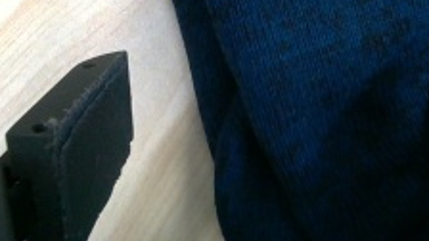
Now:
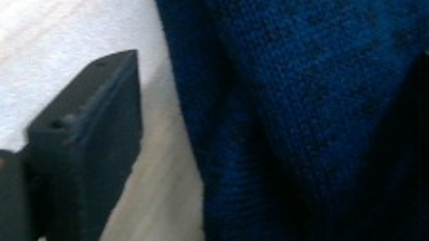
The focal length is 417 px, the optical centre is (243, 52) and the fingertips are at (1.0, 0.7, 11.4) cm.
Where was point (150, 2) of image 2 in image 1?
[175, 26]
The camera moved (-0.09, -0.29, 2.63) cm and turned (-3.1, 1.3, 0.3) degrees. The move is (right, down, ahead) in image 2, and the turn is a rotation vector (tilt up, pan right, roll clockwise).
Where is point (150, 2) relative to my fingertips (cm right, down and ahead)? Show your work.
Match in image 1: (175, 26)
Lens distortion: small
Corrected for the turn = (175, 26) rotated by (3.1, -1.3, -0.3) degrees = (165, 3)
Disparity in x = 165 - 150 = 15 px
Pixels from centre = 165 - 243 = -78 px
Depth = (focal length * move right - pixels from centre * move ahead) / disparity = (417 * (-0.09) - (-78) * 2.63) / 15 = (-37.53 - (-205.14)) / 15 = 167.61 / 15 = 11.2 cm
Right of the camera = (x - centre x) * depth / focal length = (150 - 243) * 11.2 / 417 = -2.5 cm
Down from the camera = (y - centre y) * depth / focal length = (2 - 52) * 11.2 / 417 = -1.3 cm
Offset = (right, down, depth) - fingertips = (-2.5, -1.3, 11.2) - (1.0, 0.7, 11.4) = (-3.5, -2.0, -0.2) cm
Would the fingertips close on that exact spot? no
